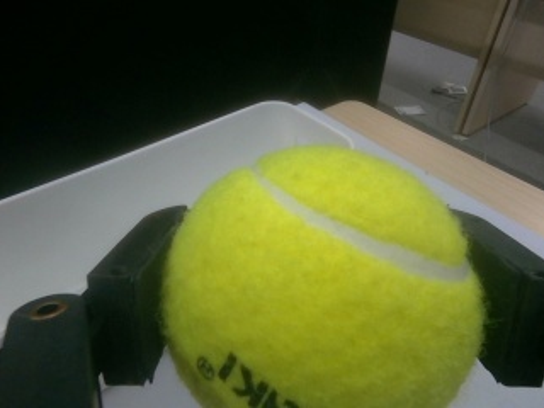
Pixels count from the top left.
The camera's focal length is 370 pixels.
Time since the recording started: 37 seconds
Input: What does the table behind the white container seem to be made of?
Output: It seems to be made of wood or a wood-like material.
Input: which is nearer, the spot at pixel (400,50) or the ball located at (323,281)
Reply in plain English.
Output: That would be the ball located at (323,281).
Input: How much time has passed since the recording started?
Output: 37 seconds have passed since the recording started.
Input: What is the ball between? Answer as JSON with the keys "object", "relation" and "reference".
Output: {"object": "ball", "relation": "between", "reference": "black gripper fingers"}
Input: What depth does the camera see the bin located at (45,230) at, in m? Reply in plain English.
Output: 0.238 m from the camera.
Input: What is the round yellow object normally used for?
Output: It is normally used for playing tennis.
